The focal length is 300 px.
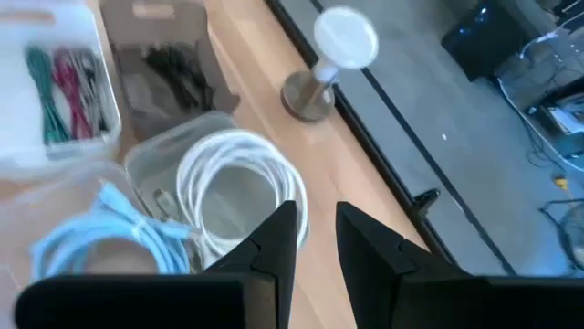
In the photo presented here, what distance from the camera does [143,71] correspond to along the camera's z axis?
44.7 cm

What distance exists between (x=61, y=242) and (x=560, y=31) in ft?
11.10

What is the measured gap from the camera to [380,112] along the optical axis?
6.305 ft

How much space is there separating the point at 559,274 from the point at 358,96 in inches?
70.10

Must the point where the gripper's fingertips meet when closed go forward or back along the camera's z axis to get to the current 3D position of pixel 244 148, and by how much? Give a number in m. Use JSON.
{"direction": "forward", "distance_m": 0.246}

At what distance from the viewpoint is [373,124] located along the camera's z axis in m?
1.86

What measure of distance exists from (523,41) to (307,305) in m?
2.67

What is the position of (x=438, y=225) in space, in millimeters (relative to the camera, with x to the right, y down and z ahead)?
(863, 359, 1726)

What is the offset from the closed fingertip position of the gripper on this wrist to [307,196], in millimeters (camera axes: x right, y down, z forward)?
(17, 34, 359)

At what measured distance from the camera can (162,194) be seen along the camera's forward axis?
1.221 feet

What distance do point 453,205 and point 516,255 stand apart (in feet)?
1.78

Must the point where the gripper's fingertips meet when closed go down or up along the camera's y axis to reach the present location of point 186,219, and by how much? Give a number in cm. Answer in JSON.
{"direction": "down", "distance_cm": 4.7}

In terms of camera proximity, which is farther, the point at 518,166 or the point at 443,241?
the point at 518,166

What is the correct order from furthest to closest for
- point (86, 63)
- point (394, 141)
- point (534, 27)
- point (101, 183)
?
1. point (534, 27)
2. point (394, 141)
3. point (86, 63)
4. point (101, 183)

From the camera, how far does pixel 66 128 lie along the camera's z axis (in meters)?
0.36

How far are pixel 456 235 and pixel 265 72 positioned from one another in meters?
1.69

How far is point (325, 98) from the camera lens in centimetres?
53.2

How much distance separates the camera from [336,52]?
1.260 ft

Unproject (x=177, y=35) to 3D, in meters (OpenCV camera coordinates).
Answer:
(-0.180, -0.204, 0.470)

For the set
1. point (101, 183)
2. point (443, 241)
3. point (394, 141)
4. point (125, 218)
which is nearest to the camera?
point (125, 218)

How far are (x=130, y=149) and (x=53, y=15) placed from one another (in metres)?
0.19

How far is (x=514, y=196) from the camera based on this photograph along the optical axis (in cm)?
211.1

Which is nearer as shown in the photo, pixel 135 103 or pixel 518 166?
pixel 135 103

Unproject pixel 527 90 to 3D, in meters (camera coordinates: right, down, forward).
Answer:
(2.221, -0.679, 2.753)

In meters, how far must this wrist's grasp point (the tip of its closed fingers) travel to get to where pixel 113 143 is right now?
0.30

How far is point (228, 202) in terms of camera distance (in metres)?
0.41

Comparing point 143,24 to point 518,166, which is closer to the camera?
point 143,24
